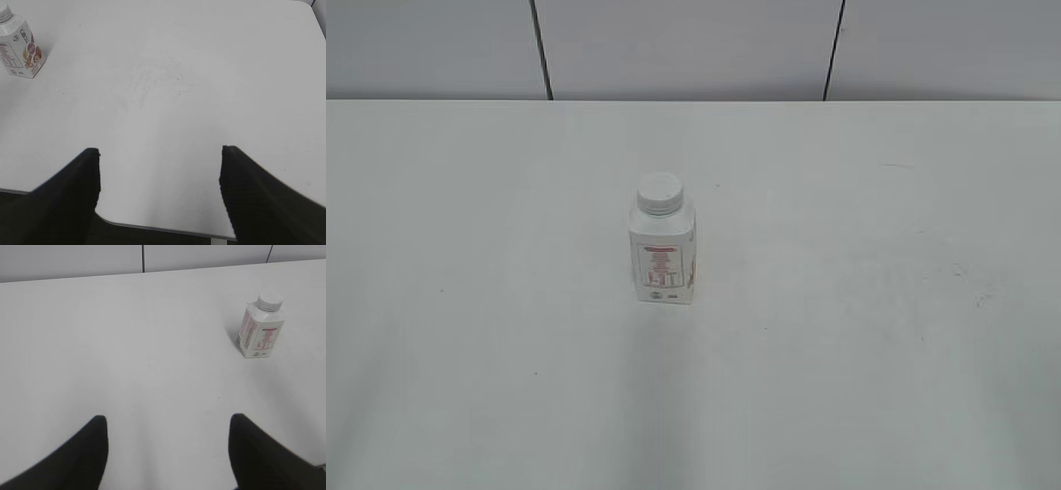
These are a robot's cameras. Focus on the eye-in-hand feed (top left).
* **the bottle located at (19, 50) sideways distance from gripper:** left 22.1 centimetres
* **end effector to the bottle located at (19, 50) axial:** 31.6 centimetres
